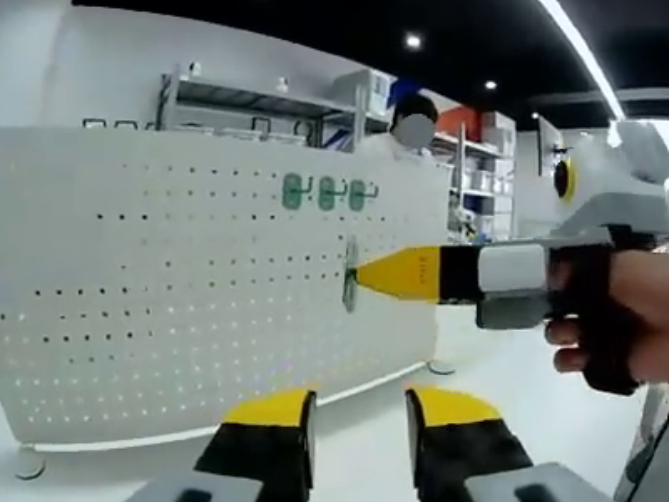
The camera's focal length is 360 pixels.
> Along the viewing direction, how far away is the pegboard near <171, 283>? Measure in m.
0.36
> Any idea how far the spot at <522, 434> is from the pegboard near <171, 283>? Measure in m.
0.49
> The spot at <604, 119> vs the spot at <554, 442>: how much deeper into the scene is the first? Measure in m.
3.93
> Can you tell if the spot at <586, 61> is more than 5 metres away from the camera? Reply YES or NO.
NO
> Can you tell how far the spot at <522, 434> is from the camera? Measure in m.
0.40
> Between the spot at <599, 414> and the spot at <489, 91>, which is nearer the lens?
spot at <599, 414>
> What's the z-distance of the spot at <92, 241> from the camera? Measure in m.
0.30
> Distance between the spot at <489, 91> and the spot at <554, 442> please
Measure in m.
5.38
